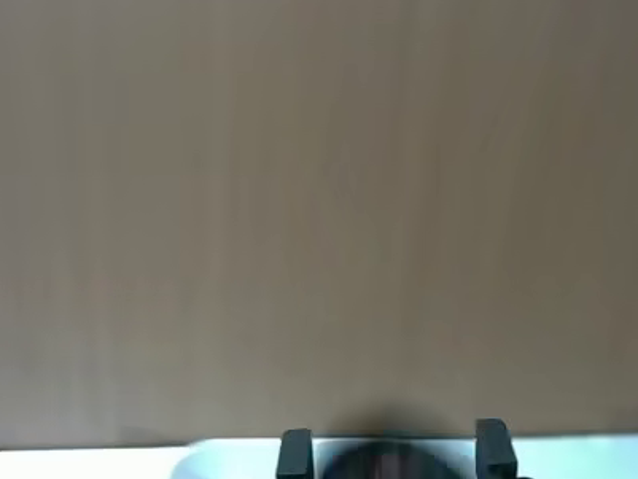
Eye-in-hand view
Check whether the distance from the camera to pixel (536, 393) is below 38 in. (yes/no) Yes
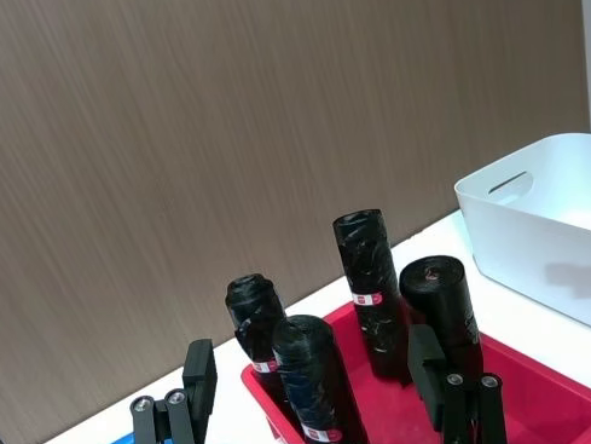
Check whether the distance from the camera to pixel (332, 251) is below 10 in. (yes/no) No
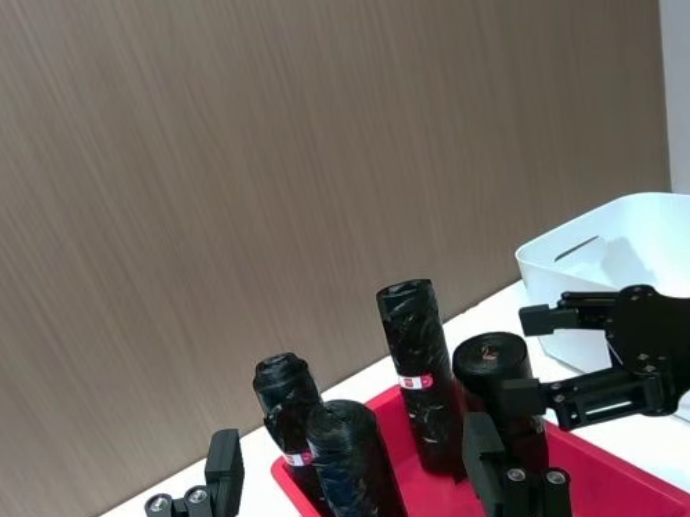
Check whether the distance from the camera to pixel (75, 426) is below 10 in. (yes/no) No
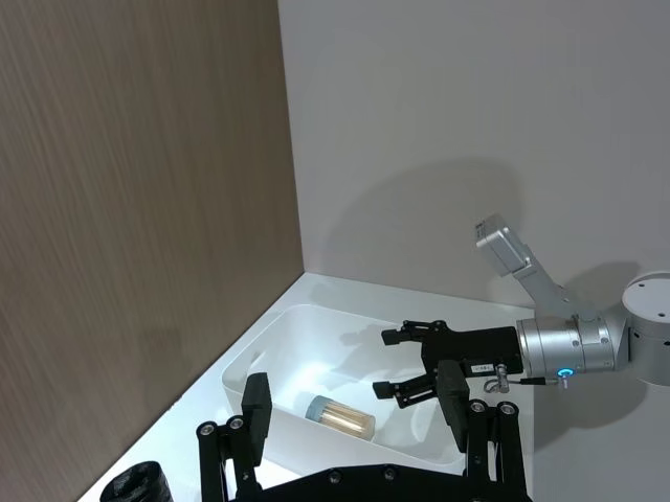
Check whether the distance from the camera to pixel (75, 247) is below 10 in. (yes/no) No
